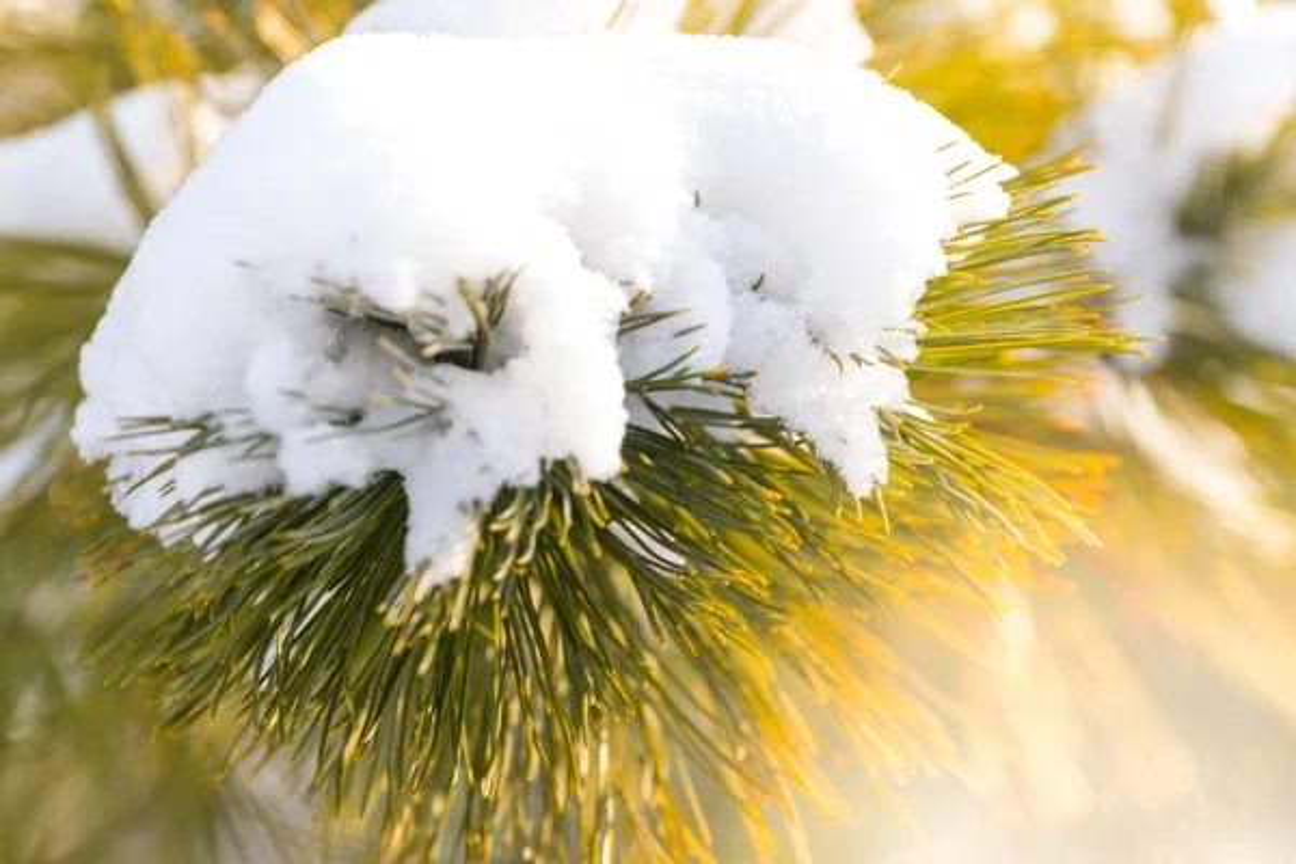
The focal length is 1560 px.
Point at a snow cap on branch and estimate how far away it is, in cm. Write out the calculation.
Position in the image: (549, 223)
Edge pixels: (83, 359), (1009, 171)
Apparent span = √((1009 − 83)² + (359 − 171)²) = 945 px
Real span ≈ 18.0 cm
Distance from the camera = focal length × real span / apparent span = 1560 × 18.0 / 945 = 29.7 cm
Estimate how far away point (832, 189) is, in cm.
30.7
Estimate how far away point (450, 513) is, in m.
0.29
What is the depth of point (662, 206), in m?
0.30
